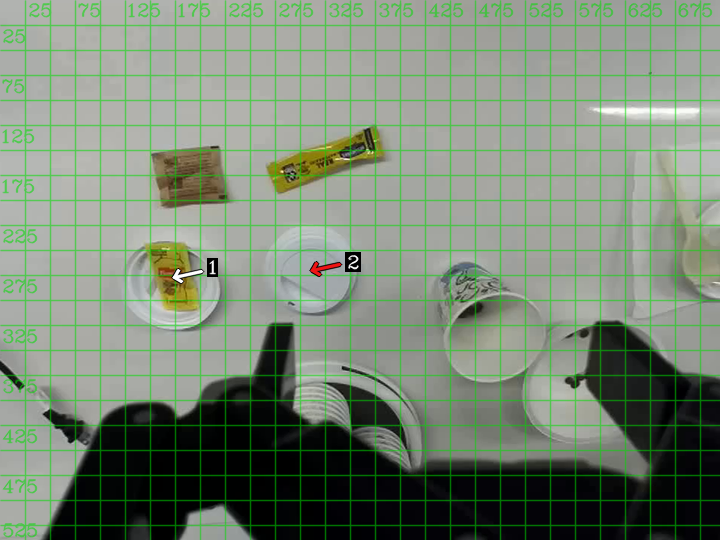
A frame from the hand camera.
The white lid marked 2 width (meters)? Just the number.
0.090
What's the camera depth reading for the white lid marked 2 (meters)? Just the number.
0.537
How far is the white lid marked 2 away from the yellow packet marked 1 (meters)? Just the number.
0.135
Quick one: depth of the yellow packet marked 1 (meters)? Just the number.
0.538
